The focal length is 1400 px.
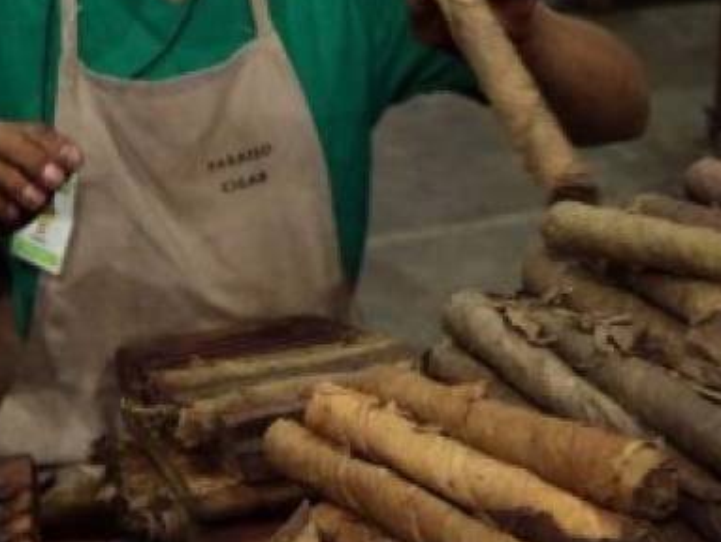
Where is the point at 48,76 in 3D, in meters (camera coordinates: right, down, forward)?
(-0.45, -0.28, 2.00)

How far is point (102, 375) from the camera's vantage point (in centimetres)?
202

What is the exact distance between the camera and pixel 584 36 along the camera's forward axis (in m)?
1.96

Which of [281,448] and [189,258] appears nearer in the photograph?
[281,448]

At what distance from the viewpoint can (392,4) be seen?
82.3 inches

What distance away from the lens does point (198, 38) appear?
201cm

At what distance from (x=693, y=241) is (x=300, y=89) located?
39.8 inches

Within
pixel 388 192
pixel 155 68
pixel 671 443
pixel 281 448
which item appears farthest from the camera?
pixel 388 192

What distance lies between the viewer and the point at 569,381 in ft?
3.58

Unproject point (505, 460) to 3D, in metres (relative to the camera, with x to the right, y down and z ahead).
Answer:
(0.11, 0.14, 1.04)

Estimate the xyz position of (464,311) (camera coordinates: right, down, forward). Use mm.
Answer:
(90, 35, 1220)

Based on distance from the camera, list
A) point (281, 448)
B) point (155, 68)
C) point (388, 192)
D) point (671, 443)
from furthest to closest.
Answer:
1. point (388, 192)
2. point (155, 68)
3. point (281, 448)
4. point (671, 443)

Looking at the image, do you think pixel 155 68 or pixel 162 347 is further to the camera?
pixel 155 68

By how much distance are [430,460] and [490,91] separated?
47 cm

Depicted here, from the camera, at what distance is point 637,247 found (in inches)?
46.0

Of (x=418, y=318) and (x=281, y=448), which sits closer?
(x=281, y=448)

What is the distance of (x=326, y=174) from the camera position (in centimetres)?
210

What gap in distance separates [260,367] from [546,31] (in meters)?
0.67

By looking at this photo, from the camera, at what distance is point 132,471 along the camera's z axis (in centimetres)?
151

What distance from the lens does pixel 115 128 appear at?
6.42 ft

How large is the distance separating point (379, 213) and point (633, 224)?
12.7 feet

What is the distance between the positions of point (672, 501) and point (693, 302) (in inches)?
8.4

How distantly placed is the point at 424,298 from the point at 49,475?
2773 mm
